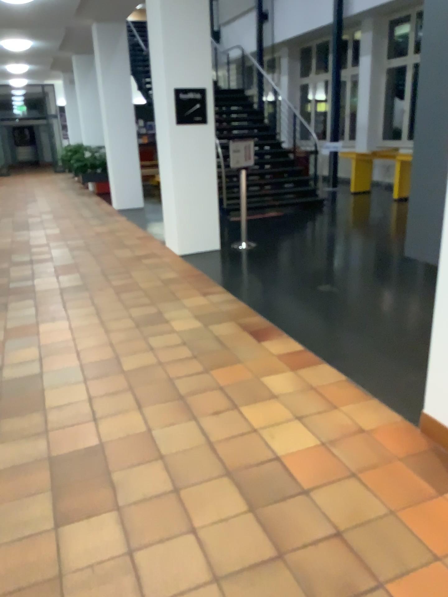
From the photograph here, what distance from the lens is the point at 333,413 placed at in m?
2.64

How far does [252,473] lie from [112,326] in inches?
84.1

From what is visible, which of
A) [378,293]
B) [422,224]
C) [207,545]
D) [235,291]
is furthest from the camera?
[235,291]

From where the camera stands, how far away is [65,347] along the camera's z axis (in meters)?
3.67

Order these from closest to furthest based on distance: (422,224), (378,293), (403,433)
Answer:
(422,224) < (403,433) < (378,293)

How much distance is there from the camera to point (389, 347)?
11.1 ft

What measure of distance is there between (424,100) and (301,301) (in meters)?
2.43

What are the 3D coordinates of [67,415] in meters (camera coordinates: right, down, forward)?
(-0.88, 0.70, 2.75)

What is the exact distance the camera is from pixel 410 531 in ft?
6.05

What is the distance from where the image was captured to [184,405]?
2.80m

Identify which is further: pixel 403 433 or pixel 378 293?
pixel 378 293

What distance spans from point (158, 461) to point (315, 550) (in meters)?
0.85

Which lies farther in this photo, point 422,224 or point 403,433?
point 403,433

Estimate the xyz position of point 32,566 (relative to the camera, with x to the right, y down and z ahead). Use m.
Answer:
(-0.70, 1.01, 1.78)

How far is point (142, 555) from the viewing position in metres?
1.81

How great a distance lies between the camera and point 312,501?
2.02 metres

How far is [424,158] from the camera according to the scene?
2.18m

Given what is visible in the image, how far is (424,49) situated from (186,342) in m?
2.39

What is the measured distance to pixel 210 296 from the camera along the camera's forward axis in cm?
461

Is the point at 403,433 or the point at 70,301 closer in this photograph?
the point at 403,433

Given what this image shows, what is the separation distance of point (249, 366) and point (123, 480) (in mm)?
1258

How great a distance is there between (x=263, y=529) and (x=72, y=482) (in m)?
0.90

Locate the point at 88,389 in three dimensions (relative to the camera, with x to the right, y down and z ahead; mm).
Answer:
(-836, 607, 3029)
